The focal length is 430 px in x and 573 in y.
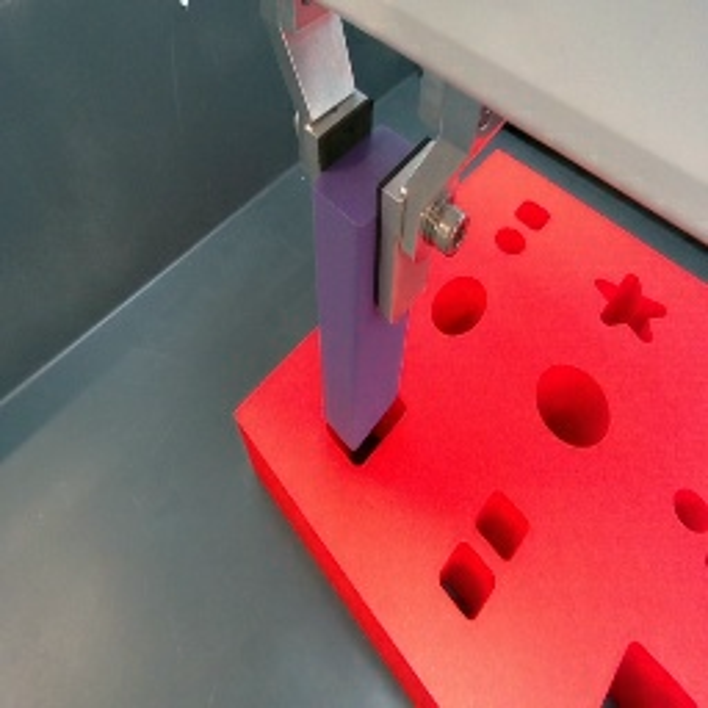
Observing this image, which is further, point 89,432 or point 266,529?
point 89,432

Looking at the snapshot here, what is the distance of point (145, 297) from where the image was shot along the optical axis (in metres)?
0.316

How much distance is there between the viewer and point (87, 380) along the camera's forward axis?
0.284 metres

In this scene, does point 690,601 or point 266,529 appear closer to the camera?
point 690,601

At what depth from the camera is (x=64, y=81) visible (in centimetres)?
25.0

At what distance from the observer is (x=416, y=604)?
171 mm

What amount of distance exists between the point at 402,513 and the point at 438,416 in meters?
0.041

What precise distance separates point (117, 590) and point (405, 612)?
0.154 meters

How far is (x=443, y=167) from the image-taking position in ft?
0.343

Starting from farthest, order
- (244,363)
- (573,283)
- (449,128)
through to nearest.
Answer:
(244,363) > (573,283) > (449,128)

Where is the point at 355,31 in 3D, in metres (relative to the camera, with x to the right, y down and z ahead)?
(0.008, -0.211, 0.375)

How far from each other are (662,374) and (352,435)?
16.0cm

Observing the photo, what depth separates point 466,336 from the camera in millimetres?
229

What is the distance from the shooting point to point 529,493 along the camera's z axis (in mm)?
190

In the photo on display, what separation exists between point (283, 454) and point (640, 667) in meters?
0.160

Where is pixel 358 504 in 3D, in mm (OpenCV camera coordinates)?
(5, 50, 190)

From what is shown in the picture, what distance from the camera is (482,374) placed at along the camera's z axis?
0.716 feet

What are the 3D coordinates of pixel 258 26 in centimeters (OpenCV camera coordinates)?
(-6.5, -18.3, 31.9)

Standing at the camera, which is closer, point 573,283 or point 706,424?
point 706,424

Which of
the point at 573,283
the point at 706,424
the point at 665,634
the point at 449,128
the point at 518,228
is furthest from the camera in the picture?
the point at 518,228

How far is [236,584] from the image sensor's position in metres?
0.224

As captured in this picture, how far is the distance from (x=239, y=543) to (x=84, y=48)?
234mm

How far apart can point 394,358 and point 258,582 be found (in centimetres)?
11.9
